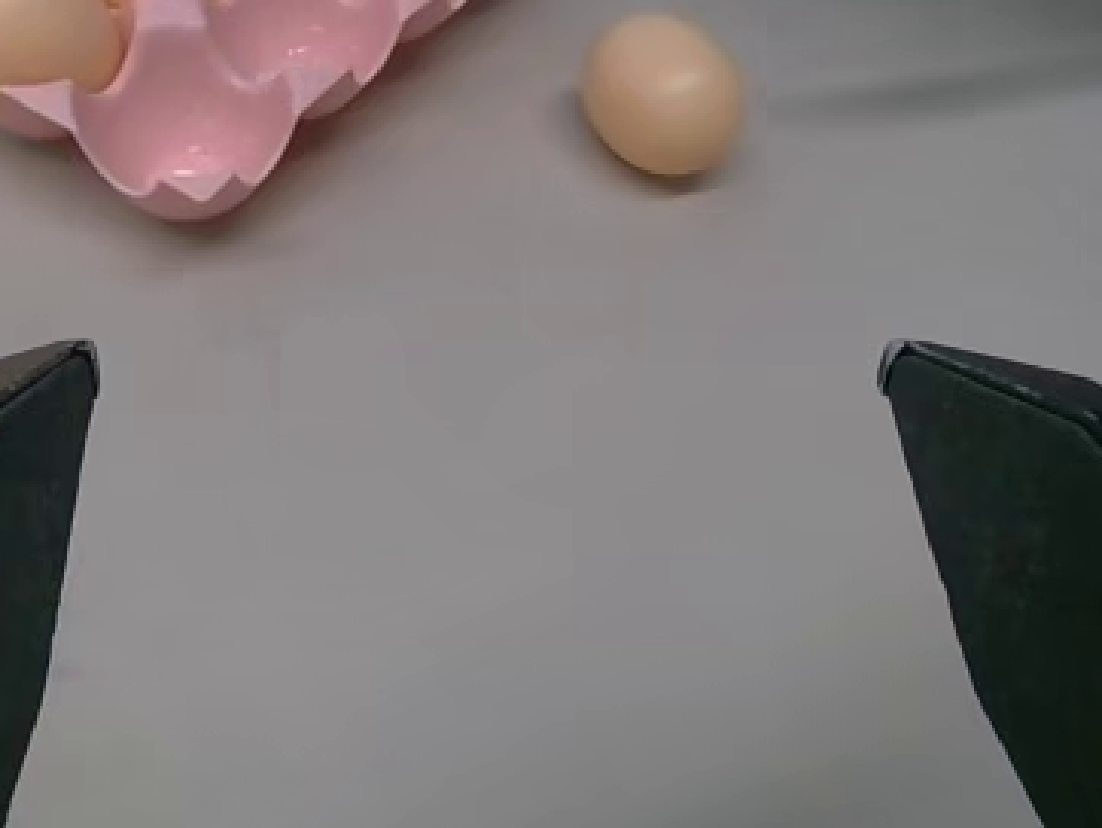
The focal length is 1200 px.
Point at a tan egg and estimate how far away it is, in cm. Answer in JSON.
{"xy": [659, 86], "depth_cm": 29.8}
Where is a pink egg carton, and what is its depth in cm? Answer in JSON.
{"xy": [217, 80], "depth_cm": 29.0}
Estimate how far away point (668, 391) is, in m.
0.264
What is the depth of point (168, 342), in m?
0.258
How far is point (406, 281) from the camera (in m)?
0.279
